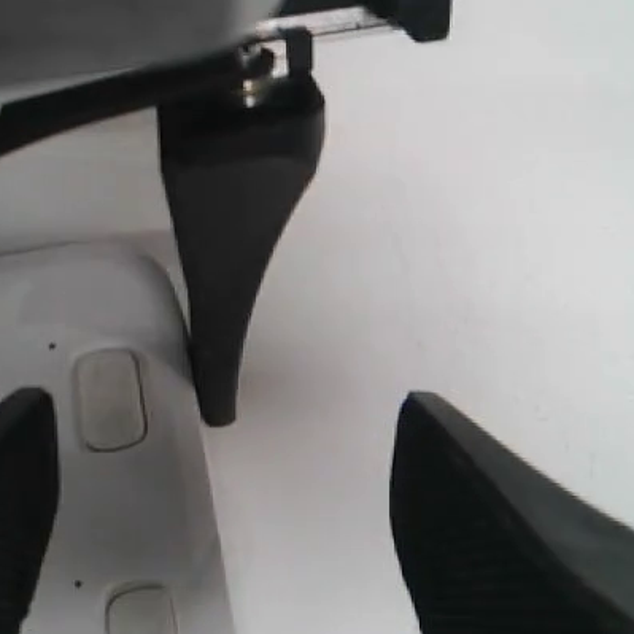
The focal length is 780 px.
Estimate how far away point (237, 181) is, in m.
0.112
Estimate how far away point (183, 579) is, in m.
0.140
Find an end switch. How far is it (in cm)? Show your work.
Pixel: (110, 401)
Opposite edges: (102, 350), (116, 449)
Size in the image = √((116 − 102)² + (449 − 350)²) = 100 px
Actual size ≈ 1.9 cm
Distance from the camera = focal length × actual size / size in the image = 780 × 1.9 / 100 = 14.8 cm
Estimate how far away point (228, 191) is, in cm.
11.3
